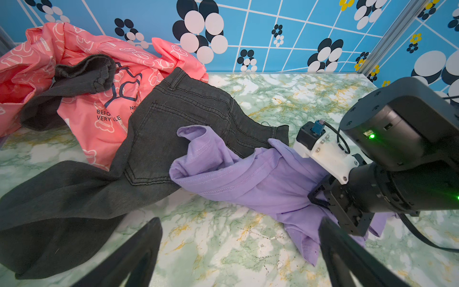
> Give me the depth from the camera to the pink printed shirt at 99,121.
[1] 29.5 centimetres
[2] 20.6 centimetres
1
